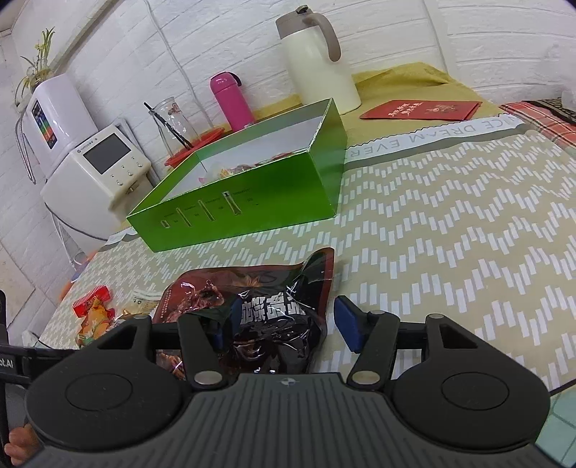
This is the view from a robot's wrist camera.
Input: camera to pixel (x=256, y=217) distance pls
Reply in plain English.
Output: The camera is 26.4 centimeters from pixel (x=256, y=217).
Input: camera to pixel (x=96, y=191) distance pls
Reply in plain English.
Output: The camera is 64.1 centimeters from pixel (x=96, y=191).
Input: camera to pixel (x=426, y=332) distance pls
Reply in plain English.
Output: The camera is 7.5 centimeters from pixel (x=426, y=332).
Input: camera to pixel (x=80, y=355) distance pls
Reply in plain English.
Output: The camera is 5.0 centimeters from pixel (x=80, y=355).
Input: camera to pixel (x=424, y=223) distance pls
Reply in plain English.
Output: The camera is 18.7 centimeters from pixel (x=424, y=223).
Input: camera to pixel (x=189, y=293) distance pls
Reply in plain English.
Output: The camera is 16.1 centimeters from pixel (x=189, y=293).
